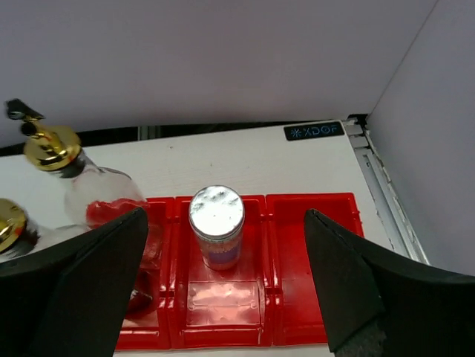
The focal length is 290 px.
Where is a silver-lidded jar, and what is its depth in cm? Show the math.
Position in the image: (217, 207)
Edges: (192, 227), (242, 227)
Span in pixels = 242 - 192 = 50 px
Real span ≈ 5.0 cm
Distance from the camera = focal length × real span / span in pixels = 290 × 5.0 / 50 = 29.0 cm
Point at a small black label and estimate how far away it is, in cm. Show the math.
Position in the image: (332, 128)
Edges: (285, 133), (342, 128)
Span in pixels = √((342 - 285)² + (133 - 128)²) = 57 px
Real span ≈ 11.0 cm
Distance from the camera = focal length × real span / span in pixels = 290 × 11.0 / 57 = 56.0 cm
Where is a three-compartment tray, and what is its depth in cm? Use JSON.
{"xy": [243, 303], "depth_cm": 39.2}
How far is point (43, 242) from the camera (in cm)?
20.2
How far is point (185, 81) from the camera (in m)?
0.46
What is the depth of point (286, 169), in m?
0.50
